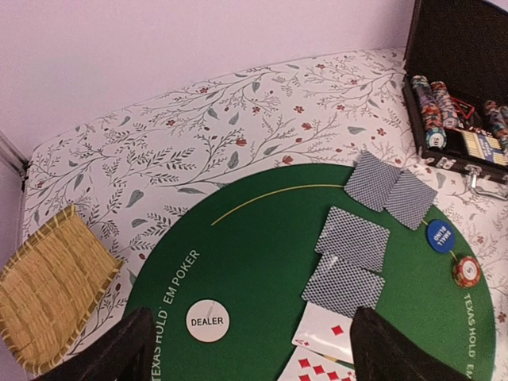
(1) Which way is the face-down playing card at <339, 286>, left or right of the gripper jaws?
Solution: right
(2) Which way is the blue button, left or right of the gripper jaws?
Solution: right
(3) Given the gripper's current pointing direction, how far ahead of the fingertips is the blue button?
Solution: 18 centimeters
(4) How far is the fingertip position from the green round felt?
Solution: 21 centimeters
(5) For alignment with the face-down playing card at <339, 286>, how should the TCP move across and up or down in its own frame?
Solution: right by 10 centimeters, down by 14 centimeters
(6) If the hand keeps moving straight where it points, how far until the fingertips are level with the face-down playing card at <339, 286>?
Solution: 14 centimeters
